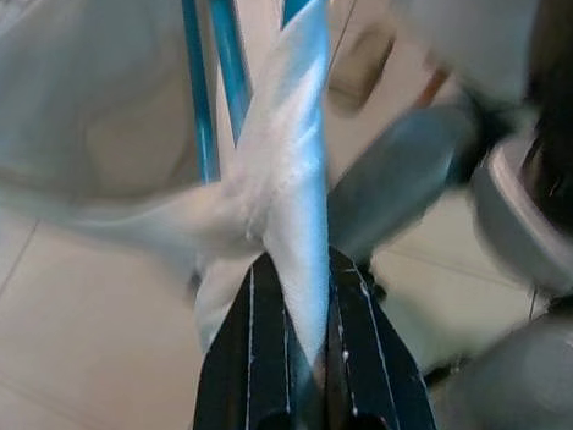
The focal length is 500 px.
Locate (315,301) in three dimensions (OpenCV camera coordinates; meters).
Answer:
(0.005, 0.013, 0.079)

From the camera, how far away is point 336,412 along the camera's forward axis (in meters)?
0.07

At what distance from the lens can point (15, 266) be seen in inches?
39.47

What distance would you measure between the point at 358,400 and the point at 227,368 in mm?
19

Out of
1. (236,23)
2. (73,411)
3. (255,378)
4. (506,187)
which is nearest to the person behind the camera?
(255,378)

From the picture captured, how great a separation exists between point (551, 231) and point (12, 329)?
0.97 meters

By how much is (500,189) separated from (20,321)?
3.059 ft

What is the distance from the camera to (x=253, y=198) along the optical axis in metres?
0.09

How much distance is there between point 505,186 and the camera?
1.208 feet

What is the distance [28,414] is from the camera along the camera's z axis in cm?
89.8

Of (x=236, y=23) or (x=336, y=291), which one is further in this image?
(x=236, y=23)

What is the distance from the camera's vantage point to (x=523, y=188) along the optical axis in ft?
1.18

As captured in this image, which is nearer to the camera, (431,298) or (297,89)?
(297,89)

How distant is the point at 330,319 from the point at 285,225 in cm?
1.7

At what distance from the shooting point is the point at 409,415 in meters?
0.07

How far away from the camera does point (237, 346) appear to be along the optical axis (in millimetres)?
74

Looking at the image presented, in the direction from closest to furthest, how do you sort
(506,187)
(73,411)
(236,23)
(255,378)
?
(255,378) → (236,23) → (506,187) → (73,411)

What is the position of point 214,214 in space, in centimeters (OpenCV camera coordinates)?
(-1.7, 0.0, 11.3)

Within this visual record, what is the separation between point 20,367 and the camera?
928 millimetres

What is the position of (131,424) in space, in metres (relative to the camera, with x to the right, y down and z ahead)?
(-0.280, 0.377, 0.890)

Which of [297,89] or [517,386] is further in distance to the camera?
[517,386]

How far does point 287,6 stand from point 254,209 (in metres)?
0.04
